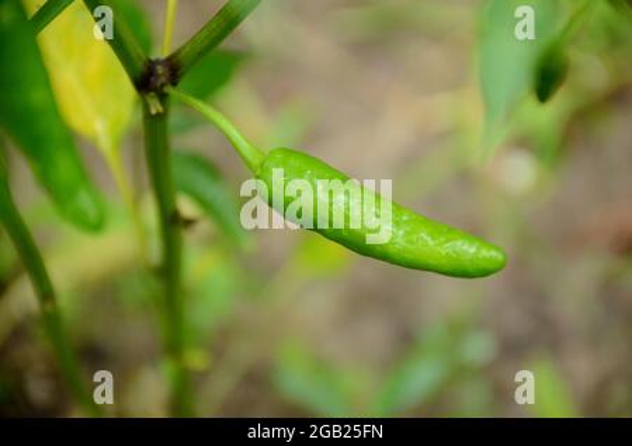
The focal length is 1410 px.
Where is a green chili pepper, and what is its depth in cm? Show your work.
Position in the image: (405, 223)
Opposite edges: (169, 91), (489, 274)
Span in the image = sqrt((489 - 169)^2 + (274 - 91)^2) = 369 px
True span: about 8.0 cm
Distance from the camera = focal length * true span / span in the image = 1410 * 8.0 / 369 = 30.6 cm
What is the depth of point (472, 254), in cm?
30.7
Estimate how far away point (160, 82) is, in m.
0.320
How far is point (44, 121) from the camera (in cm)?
31.1
